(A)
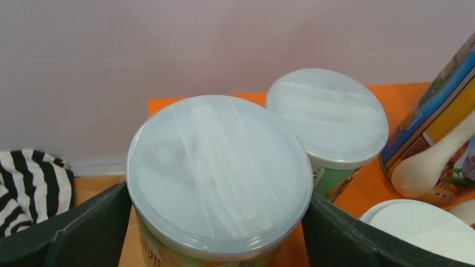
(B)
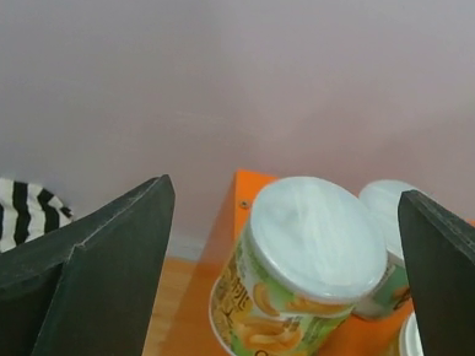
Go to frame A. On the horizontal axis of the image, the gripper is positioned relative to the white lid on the left.
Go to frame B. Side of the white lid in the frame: right.
